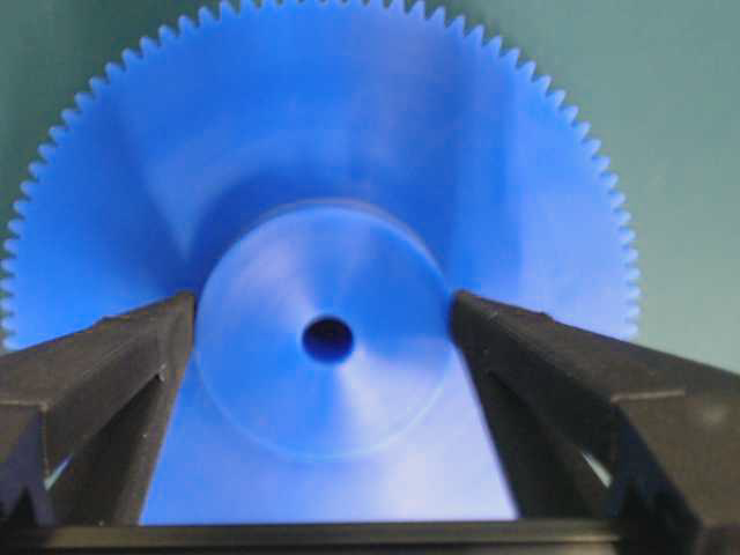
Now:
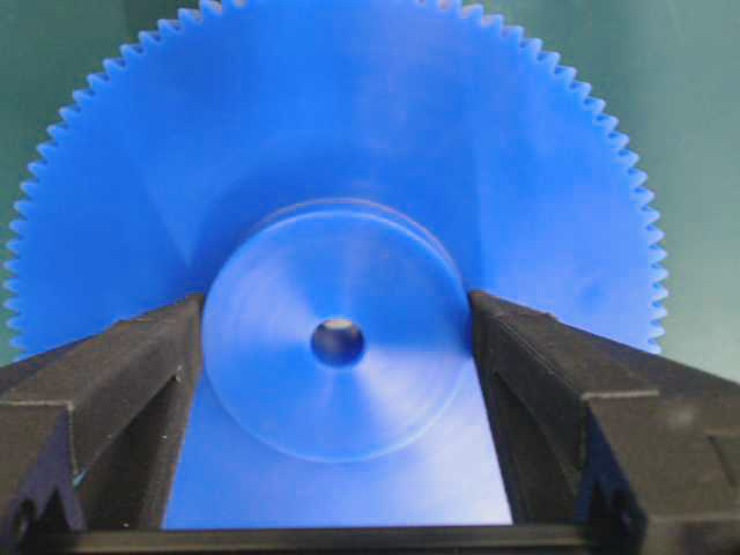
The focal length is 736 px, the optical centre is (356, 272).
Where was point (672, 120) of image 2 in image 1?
out of view
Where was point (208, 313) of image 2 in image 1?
moved
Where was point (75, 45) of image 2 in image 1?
out of view
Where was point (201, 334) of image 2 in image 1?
moved
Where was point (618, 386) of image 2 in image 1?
on the gripper
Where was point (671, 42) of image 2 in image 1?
out of view
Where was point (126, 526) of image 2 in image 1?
on the gripper
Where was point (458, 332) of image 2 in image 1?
moved
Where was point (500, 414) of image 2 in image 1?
on the gripper
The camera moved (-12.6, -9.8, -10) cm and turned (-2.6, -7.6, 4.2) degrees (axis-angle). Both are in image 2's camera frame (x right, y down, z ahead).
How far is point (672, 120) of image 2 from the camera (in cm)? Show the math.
Match in image 1: out of view, so can't triangulate
Estimated depth ≈ 24.4 cm
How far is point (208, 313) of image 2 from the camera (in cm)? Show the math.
Match in image 1: it moved, so can't triangulate
Estimated depth ≈ 15.9 cm
